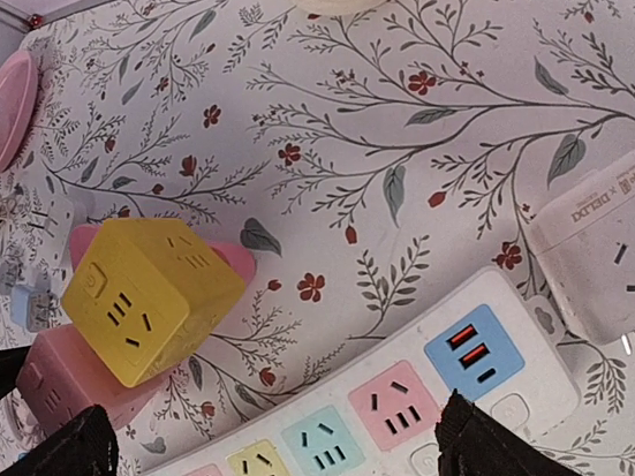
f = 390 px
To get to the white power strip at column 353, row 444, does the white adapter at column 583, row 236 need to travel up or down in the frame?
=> Down
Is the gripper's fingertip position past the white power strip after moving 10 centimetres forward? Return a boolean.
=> True
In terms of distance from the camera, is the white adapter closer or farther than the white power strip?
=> Closer
